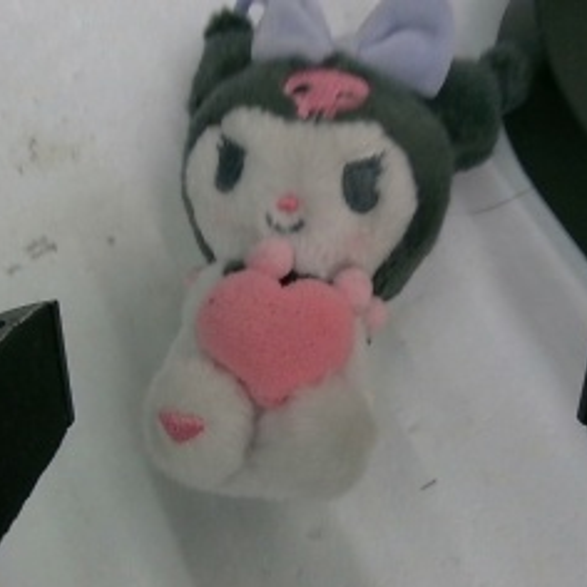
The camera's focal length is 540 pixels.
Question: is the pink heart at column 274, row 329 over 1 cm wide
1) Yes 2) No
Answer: 1

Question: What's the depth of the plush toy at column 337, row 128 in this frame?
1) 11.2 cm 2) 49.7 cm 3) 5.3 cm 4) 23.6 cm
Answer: 1

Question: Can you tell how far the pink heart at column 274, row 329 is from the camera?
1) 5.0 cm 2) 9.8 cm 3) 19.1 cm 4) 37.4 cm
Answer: 2

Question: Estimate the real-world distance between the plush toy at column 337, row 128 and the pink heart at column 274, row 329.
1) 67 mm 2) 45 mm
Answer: 2

